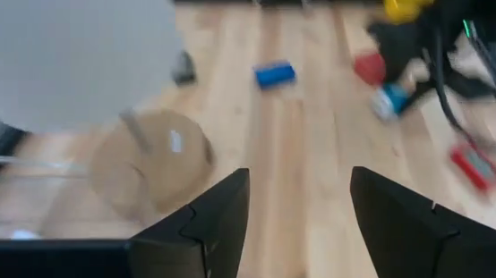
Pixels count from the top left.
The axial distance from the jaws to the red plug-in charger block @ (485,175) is 21.9 centimeters.
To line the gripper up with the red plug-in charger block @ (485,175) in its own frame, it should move 24.6 centimeters right and 11.9 centimeters down.
